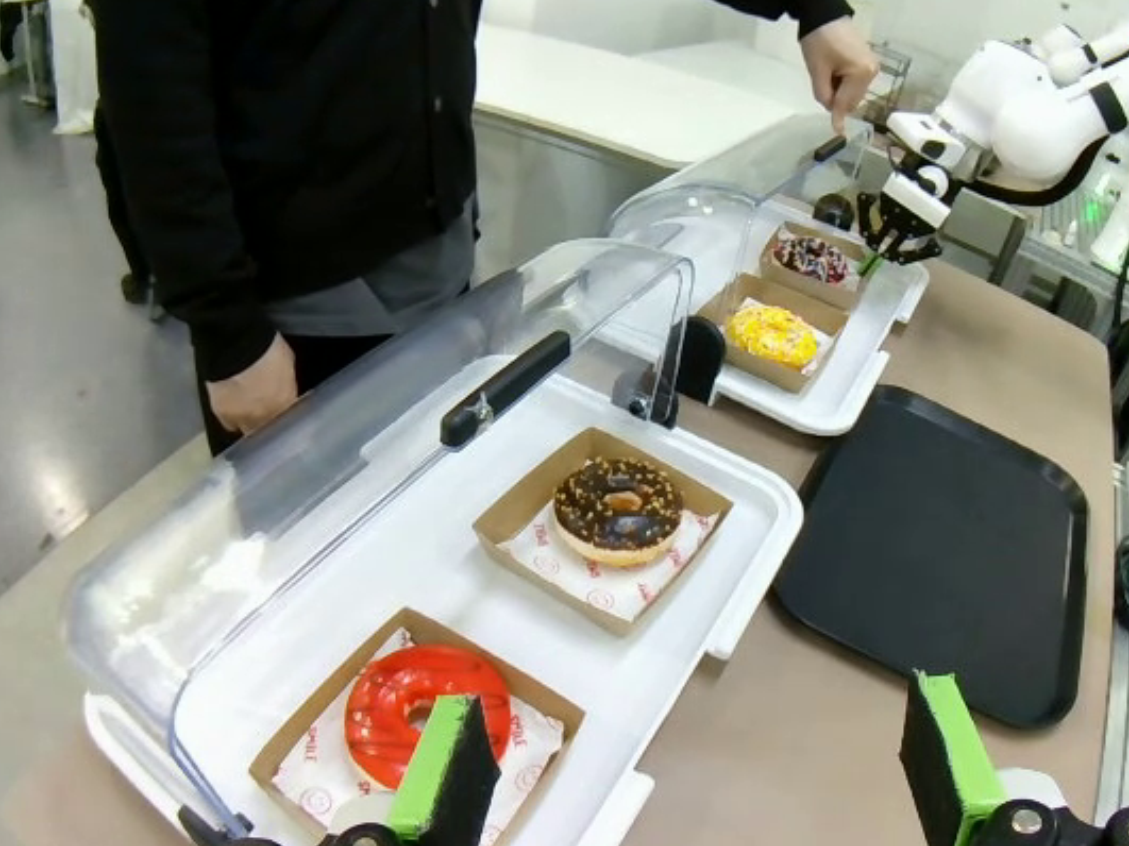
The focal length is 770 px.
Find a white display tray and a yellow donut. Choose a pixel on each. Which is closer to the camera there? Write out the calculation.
White display tray: pixel (417, 557), depth: about 50.8 cm
Yellow donut: pixel (766, 330), depth: about 74.2 cm
Compare the depths: 50.8 < 74.2
Answer: white display tray
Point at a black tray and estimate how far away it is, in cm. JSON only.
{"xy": [936, 557], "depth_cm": 60.8}
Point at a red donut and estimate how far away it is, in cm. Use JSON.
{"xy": [407, 679], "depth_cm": 41.1}
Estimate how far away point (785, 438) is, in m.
0.682
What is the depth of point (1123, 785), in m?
0.612
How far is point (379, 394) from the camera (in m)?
0.360
